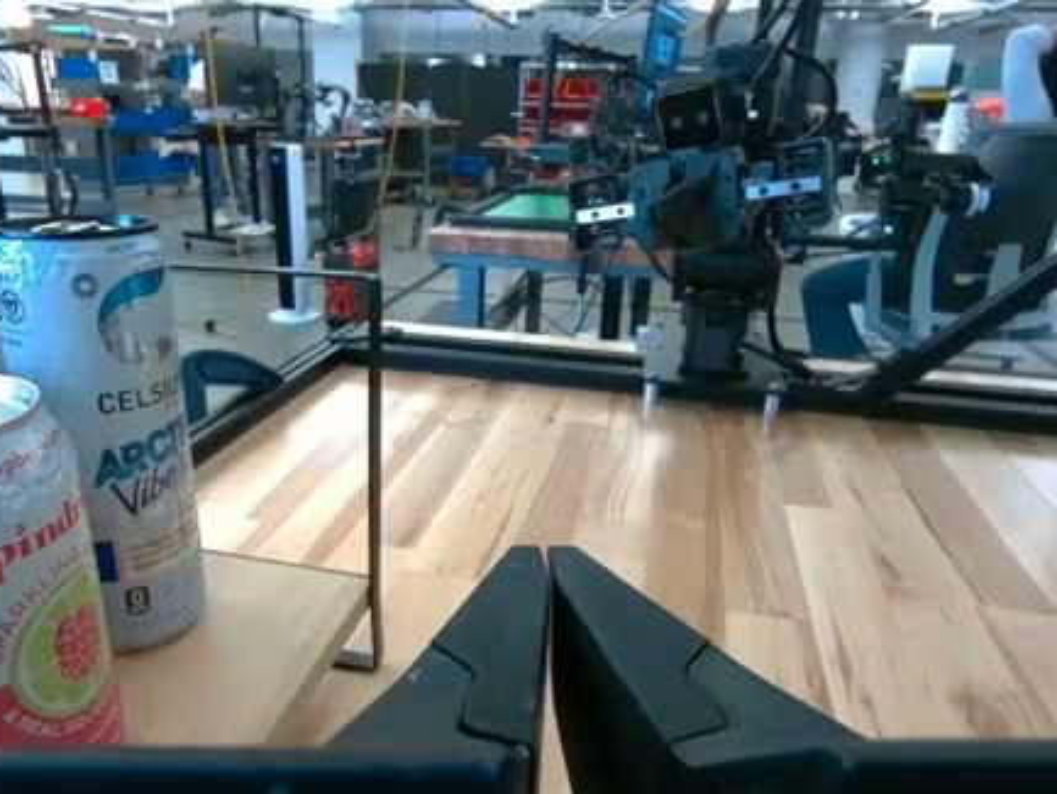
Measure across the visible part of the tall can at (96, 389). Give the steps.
Real size ≈ 15.6 cm
Edges: (68, 218), (139, 645)
Size in the image = √((139 − 68)² + (645 − 218)²) = 433 px
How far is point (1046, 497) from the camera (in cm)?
56.1
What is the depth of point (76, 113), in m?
4.181
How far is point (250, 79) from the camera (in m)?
4.375
